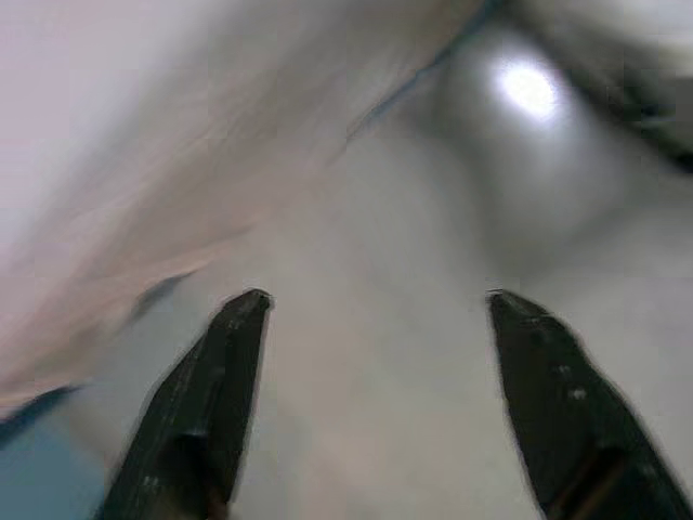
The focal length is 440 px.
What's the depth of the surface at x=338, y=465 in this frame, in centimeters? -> 87.1 centimeters
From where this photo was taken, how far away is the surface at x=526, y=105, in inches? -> 23.2 inches
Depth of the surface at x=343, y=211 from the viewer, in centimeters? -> 75.1 centimeters
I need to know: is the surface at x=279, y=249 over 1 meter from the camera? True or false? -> false
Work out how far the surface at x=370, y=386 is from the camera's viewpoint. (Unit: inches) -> 31.2 inches
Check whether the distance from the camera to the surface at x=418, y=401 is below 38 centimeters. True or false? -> false
